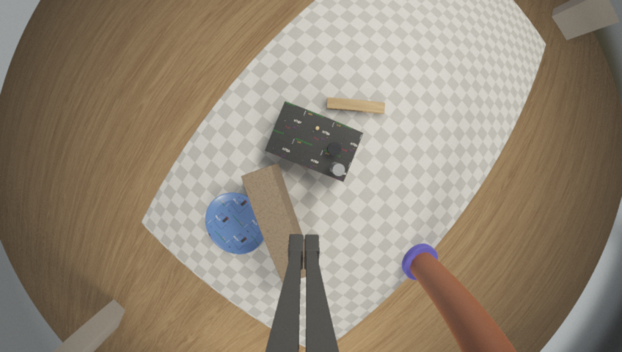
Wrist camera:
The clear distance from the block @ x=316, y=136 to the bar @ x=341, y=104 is 2.1cm.
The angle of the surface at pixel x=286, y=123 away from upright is 90°.
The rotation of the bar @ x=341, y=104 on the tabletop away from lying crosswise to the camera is 3°.
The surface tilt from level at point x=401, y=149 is 0°.
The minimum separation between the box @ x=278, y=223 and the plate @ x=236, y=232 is 0.7cm.
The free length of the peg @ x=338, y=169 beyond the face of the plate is 5.6cm.
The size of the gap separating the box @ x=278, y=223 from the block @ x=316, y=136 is 1.5cm.
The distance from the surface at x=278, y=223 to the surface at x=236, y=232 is 14.8cm.
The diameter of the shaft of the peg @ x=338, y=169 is 1.9cm.
